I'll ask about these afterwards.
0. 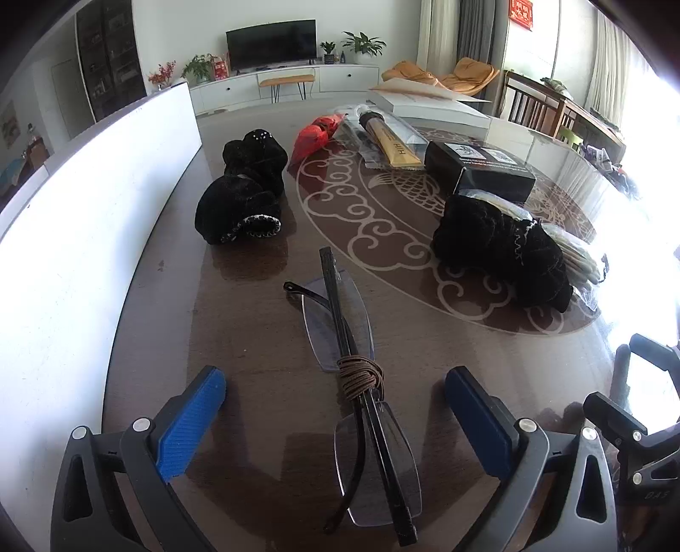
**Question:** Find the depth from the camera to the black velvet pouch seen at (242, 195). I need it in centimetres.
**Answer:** 14.2cm

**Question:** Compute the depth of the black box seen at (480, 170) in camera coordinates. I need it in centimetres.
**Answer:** 17.6cm

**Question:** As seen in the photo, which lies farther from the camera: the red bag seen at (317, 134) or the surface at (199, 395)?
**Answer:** The red bag seen at (317, 134)

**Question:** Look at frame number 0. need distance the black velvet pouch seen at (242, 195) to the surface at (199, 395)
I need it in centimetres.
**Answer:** 11.3cm

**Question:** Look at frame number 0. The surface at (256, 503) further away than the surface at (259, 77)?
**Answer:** Nope

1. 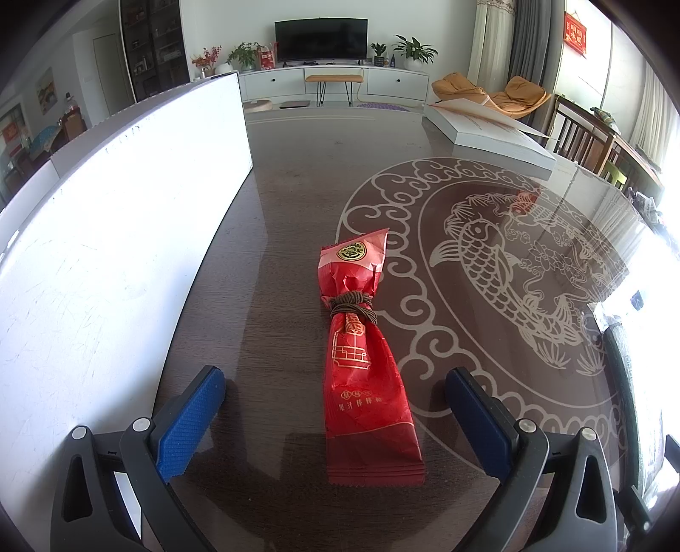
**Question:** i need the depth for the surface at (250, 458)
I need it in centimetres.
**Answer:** 9.3cm

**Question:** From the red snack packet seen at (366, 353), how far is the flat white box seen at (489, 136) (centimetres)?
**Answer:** 35.9cm

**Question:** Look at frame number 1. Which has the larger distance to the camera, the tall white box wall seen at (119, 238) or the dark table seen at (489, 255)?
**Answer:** The dark table

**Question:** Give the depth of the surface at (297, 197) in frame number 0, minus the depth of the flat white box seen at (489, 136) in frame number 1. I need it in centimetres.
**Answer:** -7.0cm

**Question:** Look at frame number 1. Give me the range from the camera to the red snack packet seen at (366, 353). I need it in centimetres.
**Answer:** 9.7cm

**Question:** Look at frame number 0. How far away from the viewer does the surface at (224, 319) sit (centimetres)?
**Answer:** 13.4cm

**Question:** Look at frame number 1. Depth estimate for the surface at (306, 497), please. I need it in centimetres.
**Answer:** 8.4cm

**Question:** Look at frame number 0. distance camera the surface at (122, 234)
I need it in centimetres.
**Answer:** 13.7cm

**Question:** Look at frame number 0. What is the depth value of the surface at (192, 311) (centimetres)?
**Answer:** 13.6cm

